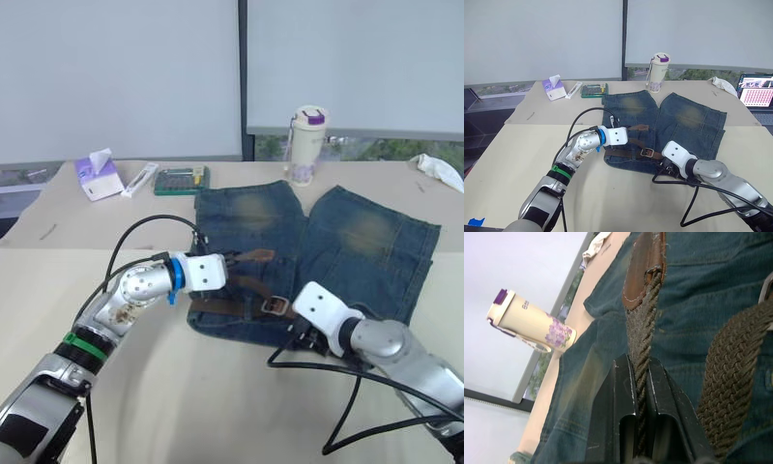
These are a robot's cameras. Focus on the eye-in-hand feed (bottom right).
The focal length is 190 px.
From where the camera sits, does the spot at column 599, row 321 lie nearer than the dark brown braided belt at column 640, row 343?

no

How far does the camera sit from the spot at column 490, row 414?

roughly 59cm

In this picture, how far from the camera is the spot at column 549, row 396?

roughly 43cm

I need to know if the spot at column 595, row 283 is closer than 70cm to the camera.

yes

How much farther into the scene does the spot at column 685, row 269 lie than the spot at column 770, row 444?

roughly 13cm

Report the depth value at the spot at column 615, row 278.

roughly 41cm

